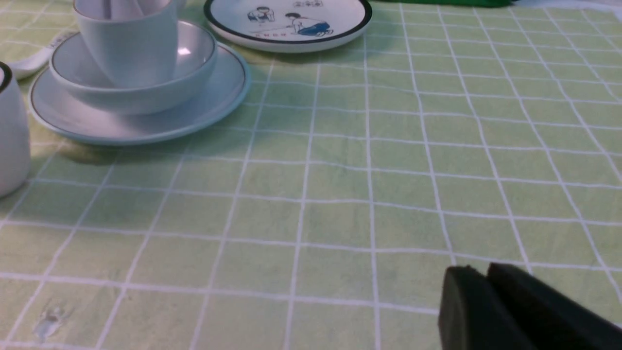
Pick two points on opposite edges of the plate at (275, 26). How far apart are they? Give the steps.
Actual size ≈ 16.7 cm
Edges: (210, 26), (367, 26)
Size in the image = 367 - 210 = 157 px
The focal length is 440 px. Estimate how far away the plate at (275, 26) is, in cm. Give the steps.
Distance = focal length × actual size / size in the image = 440 × 16.7 / 157 = 46.8 cm
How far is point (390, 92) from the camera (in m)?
0.425
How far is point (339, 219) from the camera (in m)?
0.302
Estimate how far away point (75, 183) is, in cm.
31.7
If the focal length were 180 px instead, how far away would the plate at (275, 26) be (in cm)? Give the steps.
Distance = focal length × actual size / size in the image = 180 × 16.7 / 157 = 19.1 cm
